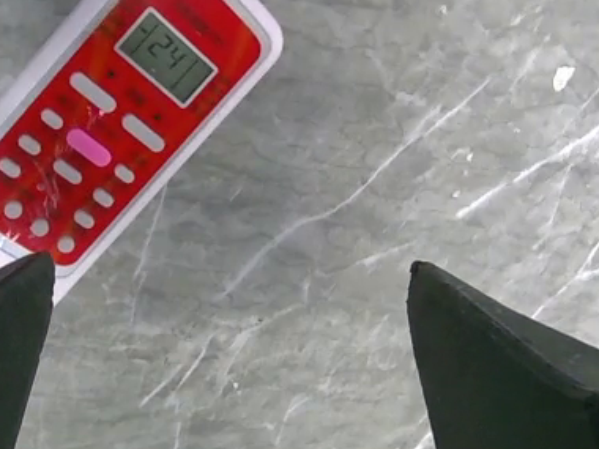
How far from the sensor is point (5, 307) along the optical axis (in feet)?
0.390

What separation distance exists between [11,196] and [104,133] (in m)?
0.034

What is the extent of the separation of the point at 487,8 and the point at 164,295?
158 mm

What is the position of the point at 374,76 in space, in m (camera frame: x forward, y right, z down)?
(0.221, 0.026, -0.053)

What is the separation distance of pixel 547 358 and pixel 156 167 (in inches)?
5.16

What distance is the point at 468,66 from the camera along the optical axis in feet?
0.764

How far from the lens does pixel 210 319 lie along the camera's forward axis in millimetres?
240

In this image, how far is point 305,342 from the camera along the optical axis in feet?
0.860

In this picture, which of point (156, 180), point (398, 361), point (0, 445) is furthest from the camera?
point (398, 361)

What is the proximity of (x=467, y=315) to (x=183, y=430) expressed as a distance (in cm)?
18.2

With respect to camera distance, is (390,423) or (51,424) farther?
(390,423)

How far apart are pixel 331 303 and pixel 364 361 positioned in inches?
1.51

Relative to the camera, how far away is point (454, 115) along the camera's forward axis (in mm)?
240

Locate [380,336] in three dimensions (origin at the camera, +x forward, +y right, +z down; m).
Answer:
(0.275, 0.035, 0.049)

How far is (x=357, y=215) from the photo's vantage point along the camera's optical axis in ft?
0.799

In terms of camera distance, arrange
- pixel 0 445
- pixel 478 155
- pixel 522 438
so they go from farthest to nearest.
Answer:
pixel 478 155, pixel 0 445, pixel 522 438

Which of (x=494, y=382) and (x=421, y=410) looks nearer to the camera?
(x=494, y=382)

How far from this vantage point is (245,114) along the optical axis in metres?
0.209

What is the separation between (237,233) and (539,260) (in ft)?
0.480

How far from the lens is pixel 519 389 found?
90mm

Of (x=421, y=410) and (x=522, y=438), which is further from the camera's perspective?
(x=421, y=410)

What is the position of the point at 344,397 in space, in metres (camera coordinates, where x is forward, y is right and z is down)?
(0.284, 0.020, 0.078)

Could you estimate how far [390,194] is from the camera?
0.803 ft
